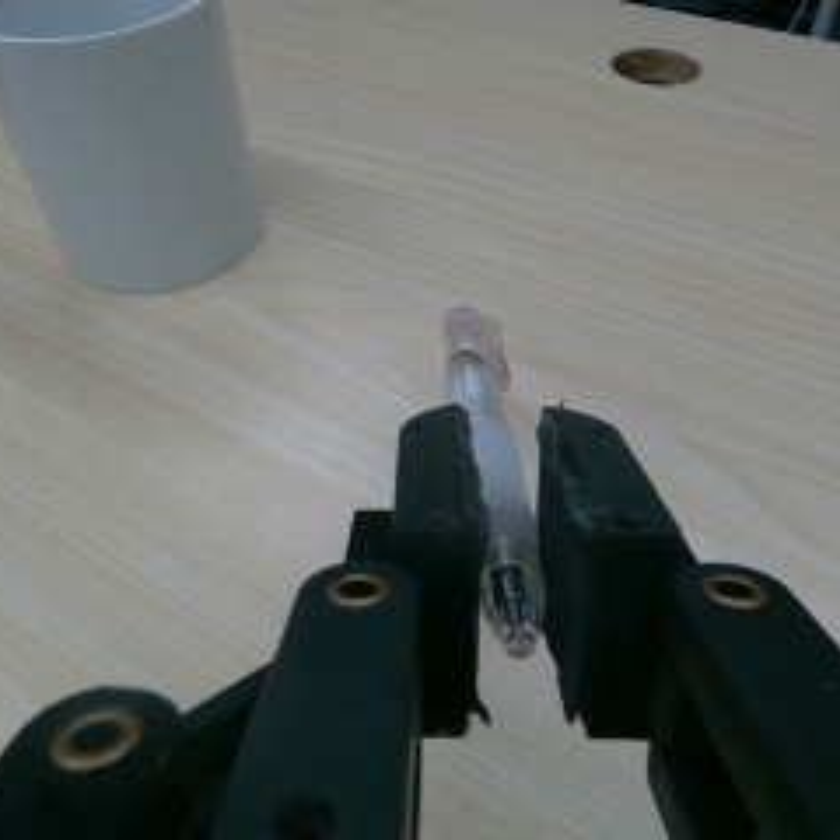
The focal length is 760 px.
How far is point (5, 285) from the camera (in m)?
0.30
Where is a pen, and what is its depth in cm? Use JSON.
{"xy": [512, 586], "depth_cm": 8.7}
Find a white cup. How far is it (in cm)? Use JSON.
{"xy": [106, 71], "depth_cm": 23.0}
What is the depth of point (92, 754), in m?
0.06
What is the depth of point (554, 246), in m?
0.31
